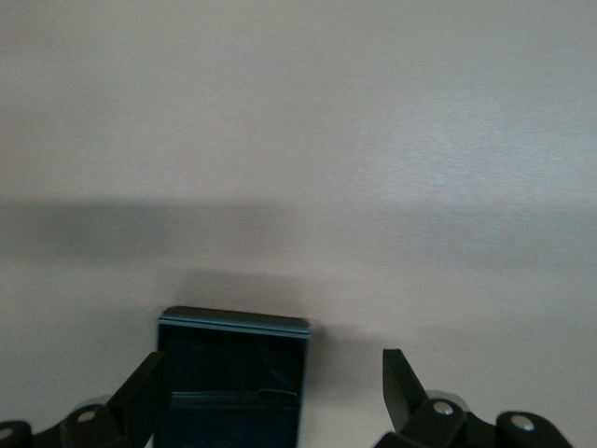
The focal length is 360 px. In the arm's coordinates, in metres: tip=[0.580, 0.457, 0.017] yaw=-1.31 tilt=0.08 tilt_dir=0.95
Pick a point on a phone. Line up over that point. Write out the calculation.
Phone: at (234, 383)
Where the gripper would land: (277, 354)
Gap right in the picture ≈ -0.020 m
Gap up in the picture ≈ -0.014 m
Picture right, in the arm's axes = (cos(yaw), sin(yaw)) = (cos(-1.31), sin(-1.31)) = (0.258, -0.966)
Picture up, in the arm's axes = (-sin(yaw), cos(yaw)) = (0.966, 0.258)
Move = gap right × picture right + gap up × picture up = -0.020 × (0.258, -0.966) + (-0.014) × (0.966, 0.258) = (-0.019, 0.016) m
Target = tip + move = (0.580, 0.457) + (-0.019, 0.016) = (0.561, 0.473) m
Length of the move = √((-0.019)² + 0.016²) = 0.025 m
Lined up before moving (within 0.02 m)? 0.025 ≥ 0.02, so no
